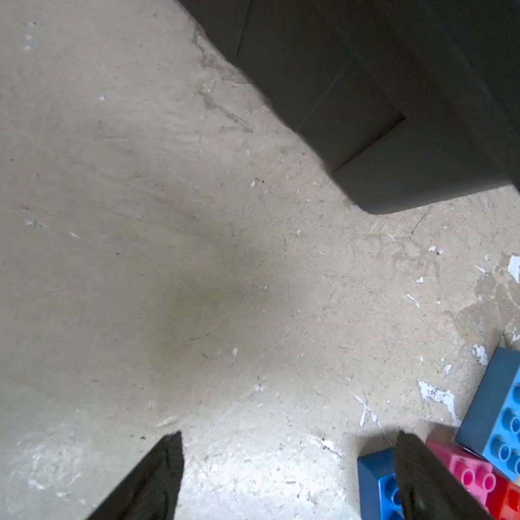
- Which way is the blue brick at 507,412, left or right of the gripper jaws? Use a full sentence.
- The side of the gripper that the blue brick at 507,412 is on is the right.
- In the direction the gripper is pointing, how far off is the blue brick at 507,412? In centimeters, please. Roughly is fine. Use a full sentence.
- Along where the gripper points, the separation between its tips and the blue brick at 507,412 is 7 cm.
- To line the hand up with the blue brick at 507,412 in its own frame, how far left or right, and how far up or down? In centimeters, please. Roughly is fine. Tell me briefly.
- Move 12 cm to the right and 6 cm down.
